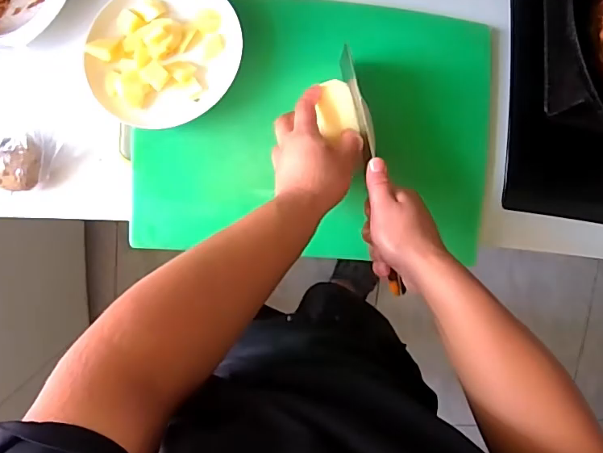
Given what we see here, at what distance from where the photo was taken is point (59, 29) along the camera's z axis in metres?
0.614

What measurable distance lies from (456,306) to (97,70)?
19.97 inches

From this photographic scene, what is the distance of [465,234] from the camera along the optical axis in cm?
61.4

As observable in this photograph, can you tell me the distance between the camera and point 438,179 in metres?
0.593

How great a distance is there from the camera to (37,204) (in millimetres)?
625

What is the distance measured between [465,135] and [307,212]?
0.262m

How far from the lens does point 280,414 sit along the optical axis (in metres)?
0.329

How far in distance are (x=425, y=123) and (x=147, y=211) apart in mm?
367

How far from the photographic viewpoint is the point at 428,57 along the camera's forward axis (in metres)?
0.603

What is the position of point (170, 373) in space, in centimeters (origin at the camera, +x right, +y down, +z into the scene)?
(-9.4, 10.4, 33.5)

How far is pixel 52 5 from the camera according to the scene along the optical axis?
22.41 inches

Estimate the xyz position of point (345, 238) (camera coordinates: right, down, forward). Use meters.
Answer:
(0.057, 0.015, 0.647)

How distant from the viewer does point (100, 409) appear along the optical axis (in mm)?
273

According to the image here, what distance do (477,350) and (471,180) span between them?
0.890ft

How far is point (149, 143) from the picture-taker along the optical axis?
0.611 metres

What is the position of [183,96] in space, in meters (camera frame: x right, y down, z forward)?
(-0.144, -0.163, 0.589)
